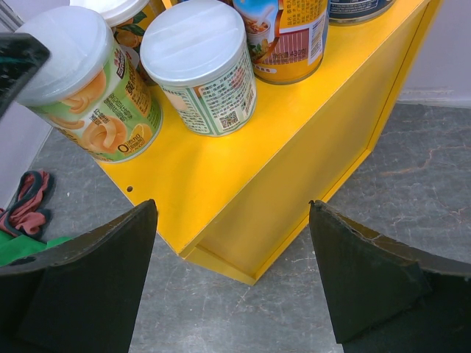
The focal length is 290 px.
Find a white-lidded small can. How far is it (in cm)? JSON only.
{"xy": [193, 48], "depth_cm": 17.0}
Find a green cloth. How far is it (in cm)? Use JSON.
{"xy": [20, 246], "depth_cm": 59.3}
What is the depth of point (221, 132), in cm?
21.8
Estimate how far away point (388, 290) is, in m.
0.072
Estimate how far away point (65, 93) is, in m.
0.162
